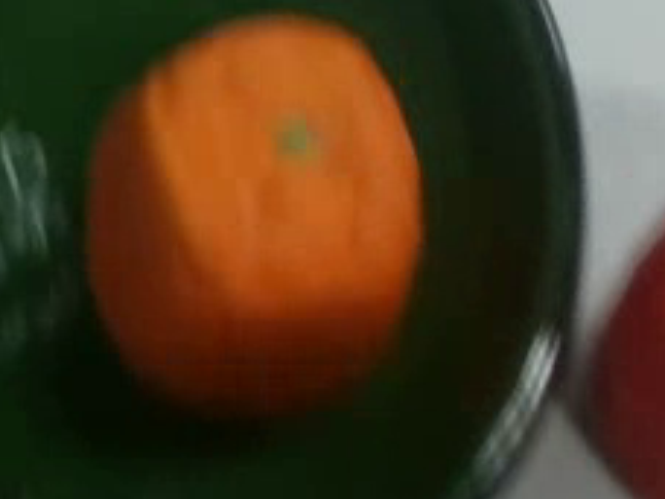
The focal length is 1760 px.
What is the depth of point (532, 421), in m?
0.30
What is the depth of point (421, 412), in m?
0.31
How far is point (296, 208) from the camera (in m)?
0.29
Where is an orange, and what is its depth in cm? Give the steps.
Position in the image: (252, 182)
Endpoints: (255, 18), (255, 415)
Size in pixels = 415 − 18 = 397 px
Actual size ≈ 6.9 cm
Depth = focal length × actual size ÷ size in pixels = 1760 × 6.9 ÷ 397 = 30.6 cm
